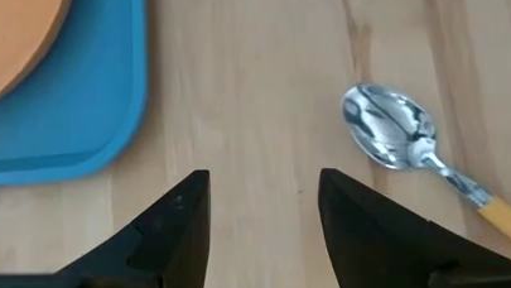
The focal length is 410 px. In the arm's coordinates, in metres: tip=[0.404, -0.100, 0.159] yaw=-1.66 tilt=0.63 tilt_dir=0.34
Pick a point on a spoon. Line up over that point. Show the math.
Spoon: pixel (395, 129)
Where the gripper would land: (318, 204)
Gap right in the image ≈ 0.048 m
Gap up in the image ≈ 0.041 m
Image right, in the arm's axes = (cos(yaw), sin(yaw)) = (cos(-1.66), sin(-1.66)) = (-0.089, -0.996)
Image up, in the arm's axes = (-sin(yaw), cos(yaw)) = (0.996, -0.089)
Move = gap right × image right + gap up × image up = 0.048 × (-0.089, -0.996) + 0.041 × (0.996, -0.089) = (0.037, -0.051) m
New position = tip + move = (0.404, -0.100) + (0.037, -0.051) = (0.441, -0.151) m
Length of the move = √(0.037² + (-0.051)²) = 0.063 m
Already lined up (within 0.02 m)? 0.063 ≥ 0.02, so no
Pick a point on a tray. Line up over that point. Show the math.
Tray: pixel (111, 81)
Where the gripper would land: (318, 204)
Gap right in the image ≈ -0.155 m
Gap up in the image ≈ 0.096 m
Image right, in the arm's axes = (cos(yaw), sin(yaw)) = (cos(-1.66), sin(-1.66)) = (-0.089, -0.996)
Image up, in the arm's axes = (-sin(yaw), cos(yaw)) = (0.996, -0.089)
Move = gap right × image right + gap up × image up = -0.155 × (-0.089, -0.996) + 0.096 × (0.996, -0.089) = (0.109, 0.146) m
New position = tip + move = (0.404, -0.100) + (0.109, 0.146) = (0.513, 0.046) m
Length of the move = √(0.109² + 0.146²) = 0.182 m
Already lined up (within 0.02 m)? 0.182 ≥ 0.02, so no
